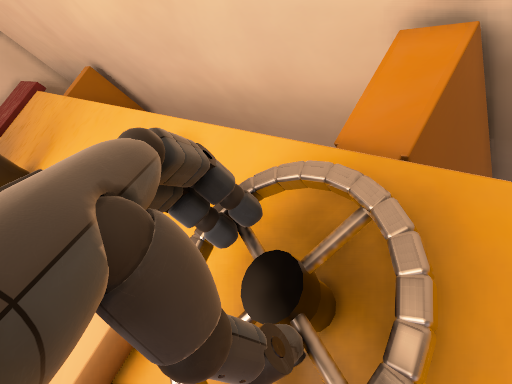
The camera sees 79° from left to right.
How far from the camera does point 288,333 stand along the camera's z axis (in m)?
0.118

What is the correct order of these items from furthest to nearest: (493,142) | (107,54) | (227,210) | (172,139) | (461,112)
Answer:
(107,54) > (493,142) > (461,112) > (227,210) > (172,139)

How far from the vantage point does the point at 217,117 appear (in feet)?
3.094

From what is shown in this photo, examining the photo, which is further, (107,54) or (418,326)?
(107,54)

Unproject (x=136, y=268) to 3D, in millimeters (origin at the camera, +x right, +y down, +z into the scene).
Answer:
(-26, 17, 68)

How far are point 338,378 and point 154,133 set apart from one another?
0.374 ft

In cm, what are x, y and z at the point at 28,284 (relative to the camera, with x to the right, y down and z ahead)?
(-3.5, 1.4, 4.7)

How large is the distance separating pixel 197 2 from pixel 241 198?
449mm

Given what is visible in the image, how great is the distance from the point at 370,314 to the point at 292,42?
1.324 ft

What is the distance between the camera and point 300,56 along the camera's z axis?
1.525ft

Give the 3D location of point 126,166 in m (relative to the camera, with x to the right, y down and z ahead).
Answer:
(-0.035, -0.007, 0.084)

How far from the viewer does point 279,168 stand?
0.169 metres

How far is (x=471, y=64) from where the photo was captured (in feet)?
0.891

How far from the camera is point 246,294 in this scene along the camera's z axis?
147 mm

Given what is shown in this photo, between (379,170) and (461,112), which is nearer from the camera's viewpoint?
(379,170)

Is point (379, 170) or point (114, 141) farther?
point (379, 170)

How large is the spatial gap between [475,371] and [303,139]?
0.646 m

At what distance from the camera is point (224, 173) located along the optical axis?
154 mm

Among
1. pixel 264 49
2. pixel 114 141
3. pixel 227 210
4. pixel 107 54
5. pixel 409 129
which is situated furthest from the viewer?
pixel 107 54

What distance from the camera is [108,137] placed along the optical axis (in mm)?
499

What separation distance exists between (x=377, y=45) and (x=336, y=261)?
304 millimetres

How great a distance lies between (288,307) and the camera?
13.1 centimetres
